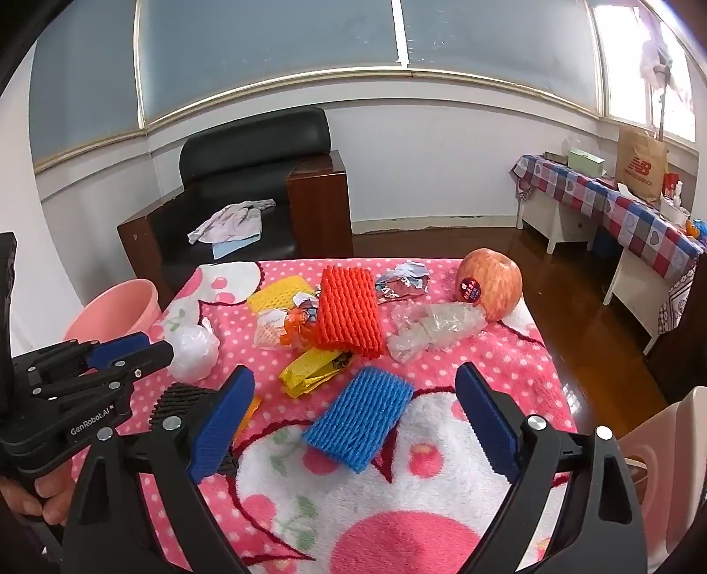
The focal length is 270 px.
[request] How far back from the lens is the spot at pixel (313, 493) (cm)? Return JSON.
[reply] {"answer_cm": 15.8}
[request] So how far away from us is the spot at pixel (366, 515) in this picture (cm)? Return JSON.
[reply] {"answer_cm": 14.2}
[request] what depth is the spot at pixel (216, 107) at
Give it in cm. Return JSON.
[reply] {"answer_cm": 110.3}
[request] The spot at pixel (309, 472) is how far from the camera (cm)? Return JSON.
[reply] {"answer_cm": 17.3}
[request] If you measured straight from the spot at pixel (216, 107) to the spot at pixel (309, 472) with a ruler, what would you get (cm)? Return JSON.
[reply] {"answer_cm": 164.8}
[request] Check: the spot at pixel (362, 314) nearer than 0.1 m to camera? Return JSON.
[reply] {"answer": false}
